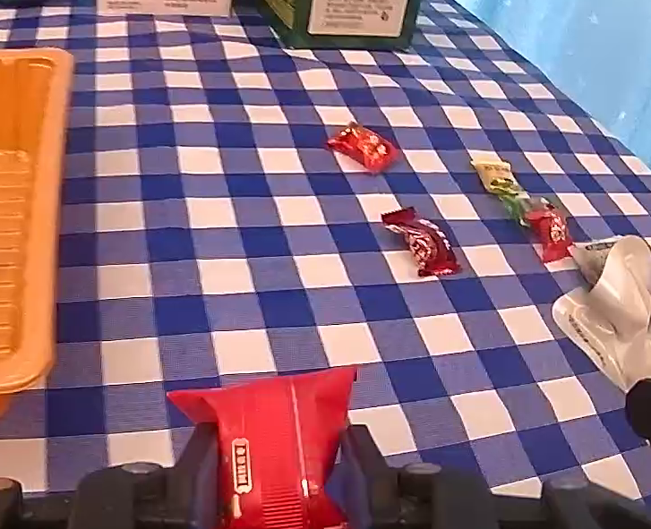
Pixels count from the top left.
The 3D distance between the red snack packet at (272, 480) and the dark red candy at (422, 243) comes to 278 millimetres.
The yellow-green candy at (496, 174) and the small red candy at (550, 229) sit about 72 millimetres from each other.
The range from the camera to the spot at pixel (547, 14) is 936 millimetres.
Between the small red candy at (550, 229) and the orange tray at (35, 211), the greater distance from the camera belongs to the small red candy.
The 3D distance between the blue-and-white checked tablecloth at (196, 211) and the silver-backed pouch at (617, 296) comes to 265 millimetres.
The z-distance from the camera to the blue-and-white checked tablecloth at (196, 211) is 404 millimetres.
